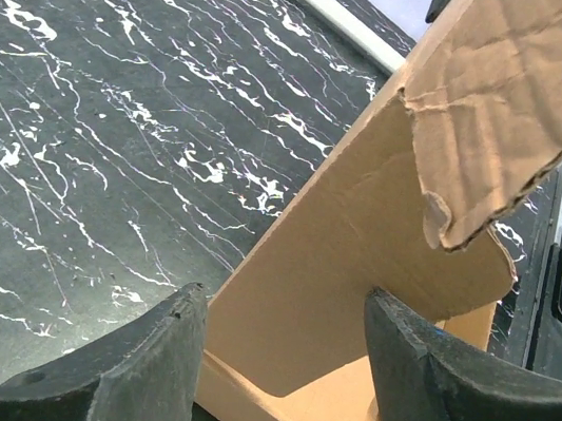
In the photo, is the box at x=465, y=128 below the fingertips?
no
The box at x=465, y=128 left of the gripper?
no
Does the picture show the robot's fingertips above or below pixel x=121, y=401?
above
